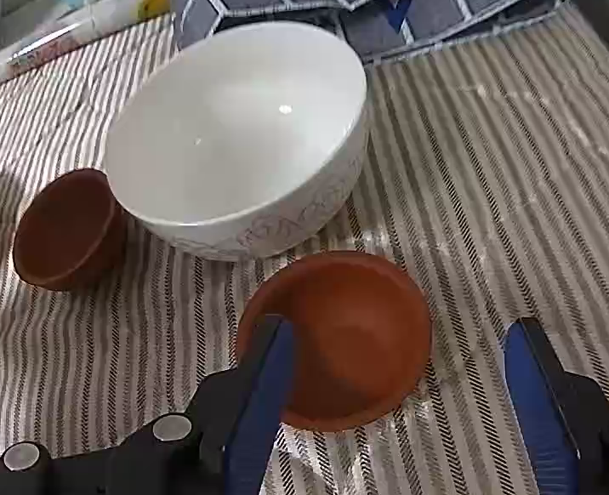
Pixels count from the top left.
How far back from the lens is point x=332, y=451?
Approx. 7.6 inches
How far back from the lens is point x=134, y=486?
Approx. 2.7 inches
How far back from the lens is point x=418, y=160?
Approx. 10.0 inches
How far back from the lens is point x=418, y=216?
Approx. 9.3 inches
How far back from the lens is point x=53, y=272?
Approx. 10.3 inches
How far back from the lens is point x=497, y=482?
Approx. 6.6 inches
